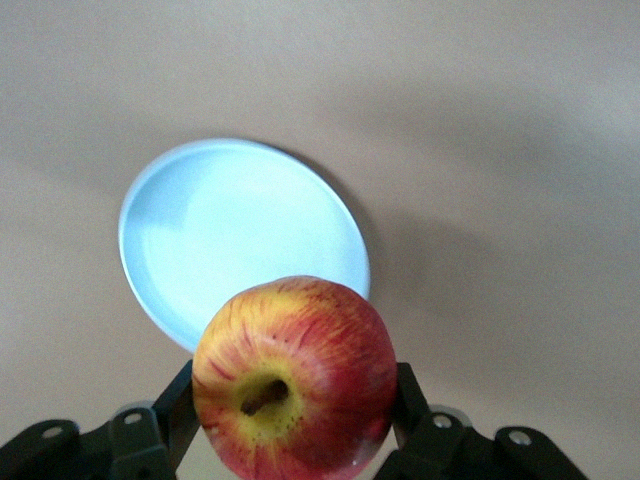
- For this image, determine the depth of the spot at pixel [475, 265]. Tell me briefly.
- 11.8 inches from the camera.
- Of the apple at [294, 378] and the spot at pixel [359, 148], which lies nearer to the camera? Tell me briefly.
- Looks like the apple at [294, 378].
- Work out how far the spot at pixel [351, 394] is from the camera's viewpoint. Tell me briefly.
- Roughly 4.4 inches.
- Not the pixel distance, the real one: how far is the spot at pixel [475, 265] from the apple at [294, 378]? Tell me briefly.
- 8.9 inches
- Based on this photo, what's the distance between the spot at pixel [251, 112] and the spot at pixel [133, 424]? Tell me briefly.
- About 8.7 inches.
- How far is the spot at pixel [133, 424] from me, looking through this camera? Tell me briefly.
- About 4.2 inches from the camera.
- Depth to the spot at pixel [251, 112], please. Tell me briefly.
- 10.8 inches from the camera.
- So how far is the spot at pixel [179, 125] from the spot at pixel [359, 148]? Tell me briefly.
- Estimated: 5.3 inches.
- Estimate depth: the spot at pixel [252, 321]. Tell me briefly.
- Roughly 4.7 inches from the viewpoint.
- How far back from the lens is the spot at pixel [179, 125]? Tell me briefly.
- Roughly 11.3 inches from the viewpoint.
